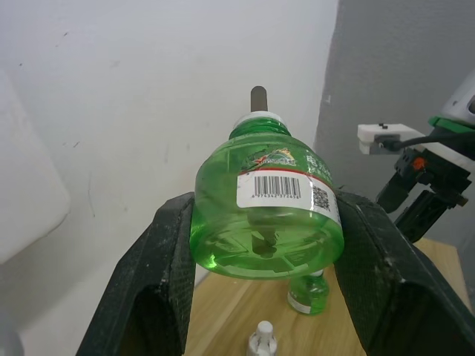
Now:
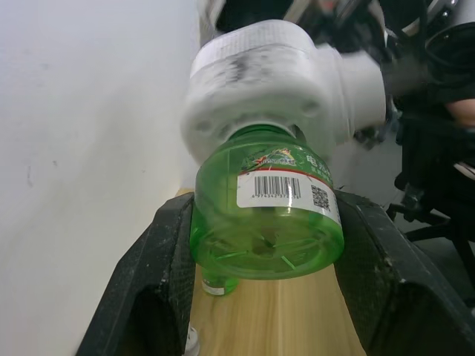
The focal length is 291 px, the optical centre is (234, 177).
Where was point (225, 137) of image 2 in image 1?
moved
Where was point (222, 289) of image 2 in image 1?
[308, 308]
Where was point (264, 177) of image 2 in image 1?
moved
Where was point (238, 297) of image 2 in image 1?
[323, 323]
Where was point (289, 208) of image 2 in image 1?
moved
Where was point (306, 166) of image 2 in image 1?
on the gripper
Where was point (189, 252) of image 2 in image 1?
on the gripper
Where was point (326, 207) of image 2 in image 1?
on the gripper
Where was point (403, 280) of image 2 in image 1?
on the gripper
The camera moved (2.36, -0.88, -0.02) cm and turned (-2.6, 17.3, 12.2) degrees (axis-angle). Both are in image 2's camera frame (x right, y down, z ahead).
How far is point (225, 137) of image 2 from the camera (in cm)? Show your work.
Match in image 1: it moved, so can't triangulate
Estimated depth ~ 9.2 cm
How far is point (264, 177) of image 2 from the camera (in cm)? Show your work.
Match in image 1: it moved, so can't triangulate
Estimated depth ~ 7.1 cm
